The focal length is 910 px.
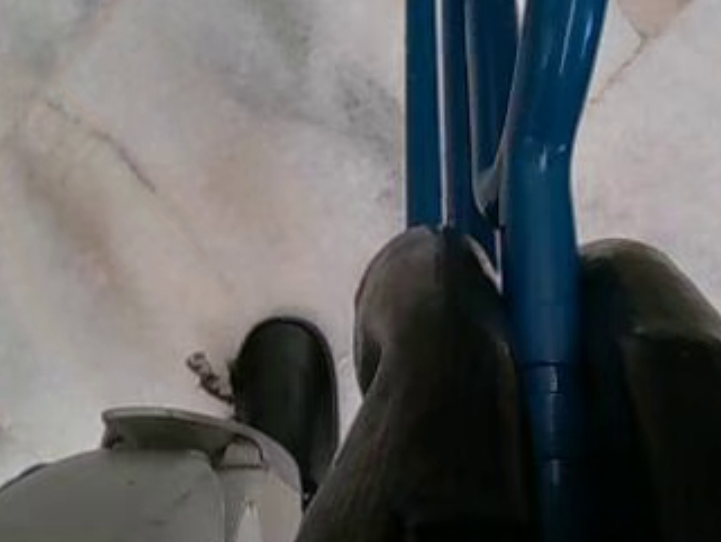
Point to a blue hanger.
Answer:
(544,34)

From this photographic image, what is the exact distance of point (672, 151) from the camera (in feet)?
2.068

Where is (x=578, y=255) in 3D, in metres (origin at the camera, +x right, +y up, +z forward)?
(0.020, 0.001, 0.082)

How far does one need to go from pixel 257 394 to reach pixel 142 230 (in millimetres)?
144

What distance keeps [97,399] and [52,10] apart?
272 millimetres

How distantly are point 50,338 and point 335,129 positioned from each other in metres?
0.250

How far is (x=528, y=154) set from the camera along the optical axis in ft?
0.260

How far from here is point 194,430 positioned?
1.109 feet

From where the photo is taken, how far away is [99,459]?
0.286 m

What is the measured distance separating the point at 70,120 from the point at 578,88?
0.623 meters

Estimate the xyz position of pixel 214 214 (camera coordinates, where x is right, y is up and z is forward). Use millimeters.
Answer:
(-102, 39, 654)

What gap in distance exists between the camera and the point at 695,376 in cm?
6.7

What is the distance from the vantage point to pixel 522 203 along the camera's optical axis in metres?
0.080

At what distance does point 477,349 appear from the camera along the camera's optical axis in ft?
0.236

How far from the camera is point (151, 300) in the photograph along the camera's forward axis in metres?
0.656

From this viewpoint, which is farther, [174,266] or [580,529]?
[174,266]

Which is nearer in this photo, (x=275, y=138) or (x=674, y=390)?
(x=674, y=390)
